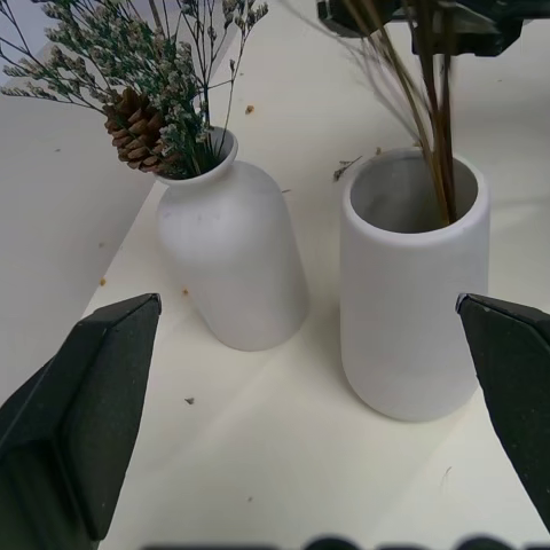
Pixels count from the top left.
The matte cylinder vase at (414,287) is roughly 6.0cm across.
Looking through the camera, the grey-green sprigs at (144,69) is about 17.0cm away.
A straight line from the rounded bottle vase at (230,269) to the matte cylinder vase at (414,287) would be 9.5cm long.
